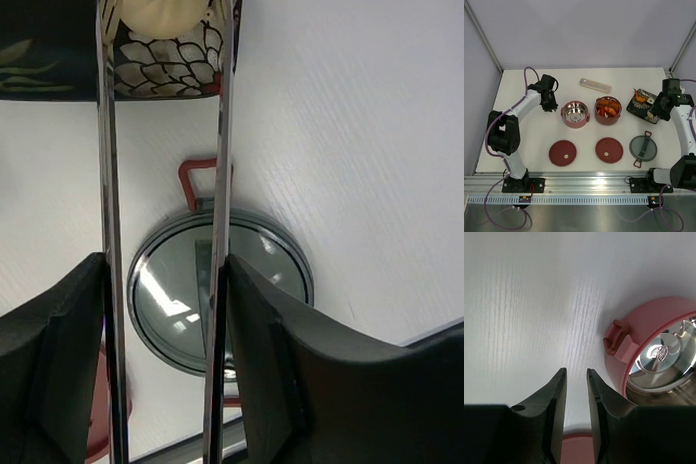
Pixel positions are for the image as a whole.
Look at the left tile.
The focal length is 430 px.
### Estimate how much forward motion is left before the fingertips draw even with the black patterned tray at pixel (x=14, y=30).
184 millimetres

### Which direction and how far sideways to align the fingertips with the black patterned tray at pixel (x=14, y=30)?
98 millimetres left

